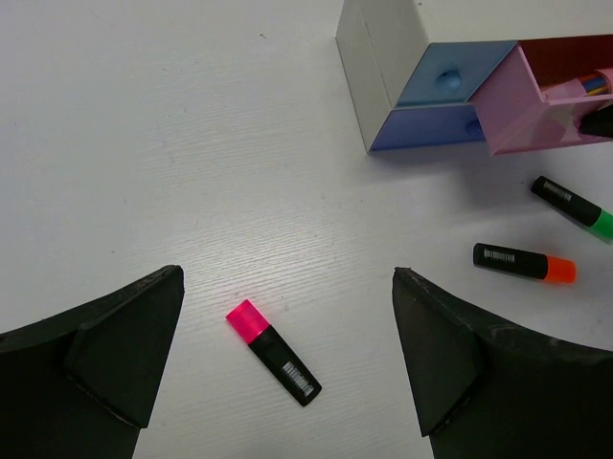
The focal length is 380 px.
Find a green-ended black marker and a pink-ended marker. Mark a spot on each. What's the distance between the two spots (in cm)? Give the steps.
Green-ended black marker: at (567, 201), depth ~ 41.7 cm
Pink-ended marker: at (250, 324), depth ~ 33.4 cm
Offset in the image plane ~ 36.3 cm
Depth offset = 41.7 - 33.4 = 8.3 cm
Straight-line distance = sqrt(offset in the image plane**2 + depth offset**2) = sqrt(36.3**2 + 8.3**2) = 37.2 cm
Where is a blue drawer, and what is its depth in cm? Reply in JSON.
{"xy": [452, 71], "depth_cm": 30.8}
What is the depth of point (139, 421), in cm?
11.1
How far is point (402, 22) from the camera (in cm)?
30.8
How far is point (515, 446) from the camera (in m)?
0.068
